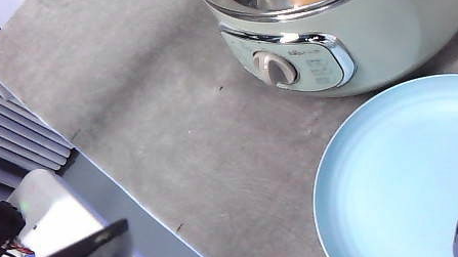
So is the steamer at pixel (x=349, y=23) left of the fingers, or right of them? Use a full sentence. Horizontally, the steamer at pixel (x=349, y=23) is offset from the gripper to the right.
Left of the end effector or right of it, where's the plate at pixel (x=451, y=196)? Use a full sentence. In the photo, the plate at pixel (x=451, y=196) is found to the right of the gripper.
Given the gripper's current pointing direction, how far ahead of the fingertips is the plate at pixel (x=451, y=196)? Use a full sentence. The plate at pixel (x=451, y=196) lies ahead of the gripper tips, along the gripper axis, by 0.210 meters.
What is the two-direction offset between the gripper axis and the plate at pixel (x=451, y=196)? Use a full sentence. The alignment correction needed for the plate at pixel (x=451, y=196) in the gripper's own frame is 0.124 meters right and 0.099 meters down.
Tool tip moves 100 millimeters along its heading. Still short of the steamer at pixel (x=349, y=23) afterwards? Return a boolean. true
